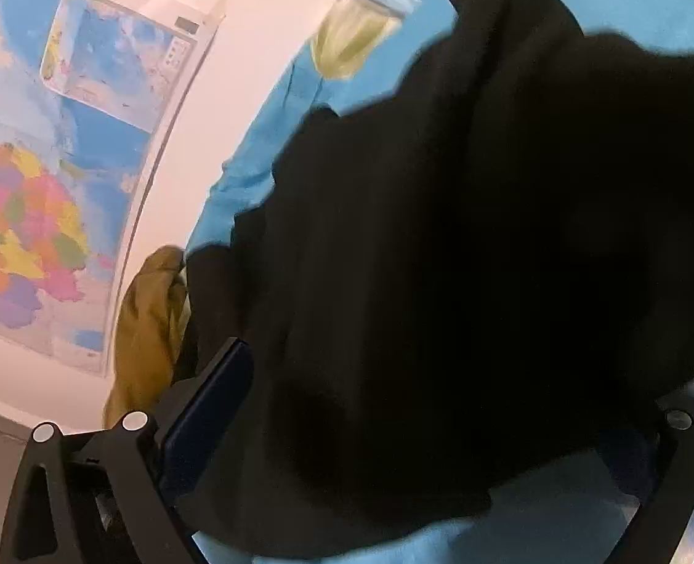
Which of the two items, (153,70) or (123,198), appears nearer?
(153,70)

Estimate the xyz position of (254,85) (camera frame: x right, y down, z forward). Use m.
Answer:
(-0.112, -0.216, 0.381)

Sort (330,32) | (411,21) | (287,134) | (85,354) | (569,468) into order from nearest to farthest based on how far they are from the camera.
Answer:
(569,468), (411,21), (330,32), (287,134), (85,354)

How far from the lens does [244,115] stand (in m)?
0.41

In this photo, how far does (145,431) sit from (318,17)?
0.40 metres

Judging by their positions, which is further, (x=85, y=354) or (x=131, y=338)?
(x=85, y=354)

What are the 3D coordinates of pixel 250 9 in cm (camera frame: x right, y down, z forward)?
(-11.1, -27.1, 30.9)

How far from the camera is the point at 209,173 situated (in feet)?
1.54

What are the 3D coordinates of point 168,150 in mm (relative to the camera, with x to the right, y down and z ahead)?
(-234, -158, 430)

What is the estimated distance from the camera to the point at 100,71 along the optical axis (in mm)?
325

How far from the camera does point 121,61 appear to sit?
12.74 inches

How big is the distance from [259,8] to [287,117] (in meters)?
0.13

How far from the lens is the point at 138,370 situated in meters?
0.42

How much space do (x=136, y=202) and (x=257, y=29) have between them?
0.993 ft

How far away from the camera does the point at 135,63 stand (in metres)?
0.33

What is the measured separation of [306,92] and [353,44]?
0.242 feet

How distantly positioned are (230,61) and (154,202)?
238 mm

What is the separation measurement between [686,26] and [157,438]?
20.3 centimetres

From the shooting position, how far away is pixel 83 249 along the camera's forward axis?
548 millimetres

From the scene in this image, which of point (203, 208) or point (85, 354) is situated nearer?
point (203, 208)

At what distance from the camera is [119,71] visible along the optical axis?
13.09 inches

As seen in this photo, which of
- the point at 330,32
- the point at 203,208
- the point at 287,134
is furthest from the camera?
the point at 203,208

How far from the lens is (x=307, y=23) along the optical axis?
0.33m
